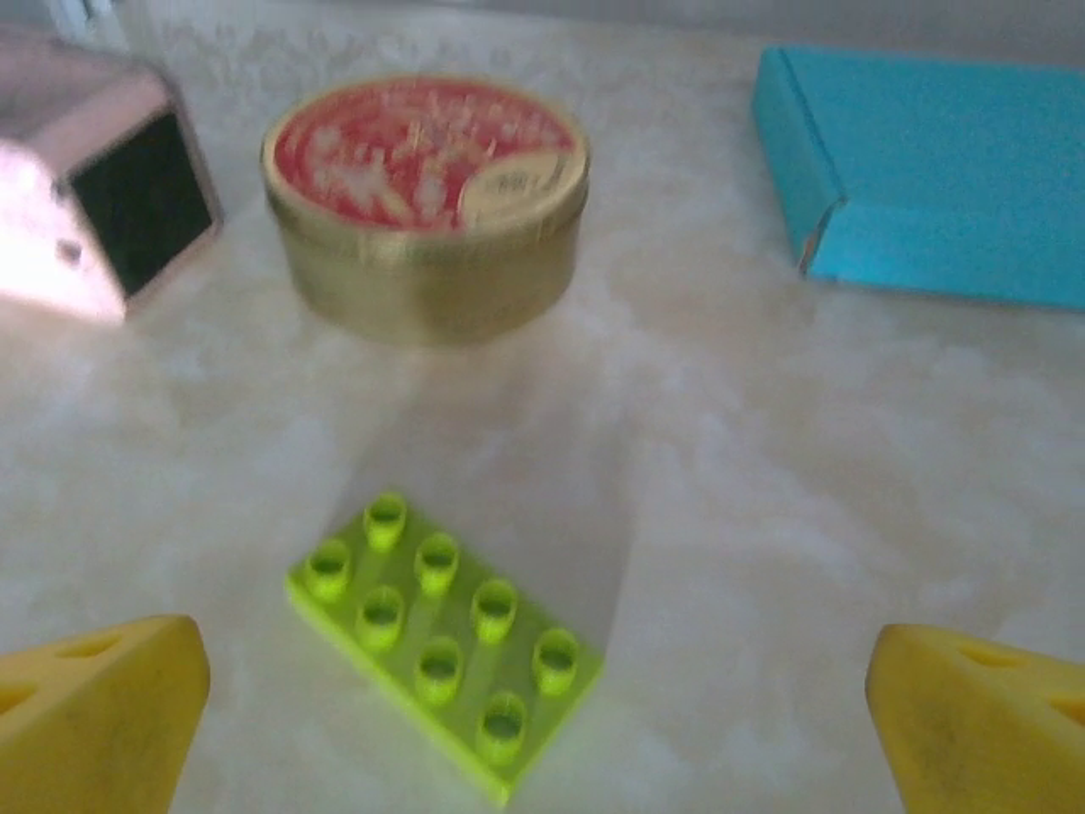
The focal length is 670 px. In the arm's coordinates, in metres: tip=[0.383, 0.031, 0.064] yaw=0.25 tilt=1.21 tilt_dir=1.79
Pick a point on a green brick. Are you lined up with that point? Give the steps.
Green brick: at (487, 670)
Where the gripper would land if lowered vertically: (518, 740)
Error right in the image ~ -0.006 m
Error up in the image ~ 0.013 m
Image right, in the arm's axes = (cos(yaw), sin(yaw)) = (cos(0.25), sin(0.25)) = (0.969, 0.247)
Image up, in the arm's axes = (-sin(yaw), cos(yaw)) = (-0.247, 0.969)
Move = error right * image right + error up * image up = -0.006 * (0.969, 0.247) + 0.013 * (-0.247, 0.969) = (-0.009, 0.011) m
Goal = tip + move = (0.383, 0.031) + (-0.009, 0.011) = (0.374, 0.042) m
Length of the move = sqrt((-0.009)**2 + 0.011**2) = 0.014 m
Lined up (within 0.02 m)? 0.014 < 0.02, so yes
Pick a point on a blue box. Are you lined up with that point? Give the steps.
Blue box: at (928, 177)
Where the gripper would land if lowered vertically: (518, 740)
Error right in the image ~ 0.135 m
Error up in the image ~ 0.175 m
Image right, in the arm's axes = (cos(yaw), sin(yaw)) = (cos(0.25), sin(0.25)) = (0.969, 0.247)
Image up, in the arm's axes = (-sin(yaw), cos(yaw)) = (-0.247, 0.969)
Move = error right * image right + error up * image up = 0.135 * (0.969, 0.247) + 0.175 * (-0.247, 0.969) = (0.088, 0.203) m
Goal = tip + move = (0.383, 0.031) + (0.088, 0.203) = (0.471, 0.234) m
Length of the move = sqrt(0.088**2 + 0.203**2) = 0.221 m
Lined up (within 0.02 m)? 0.221 >= 0.02, so no
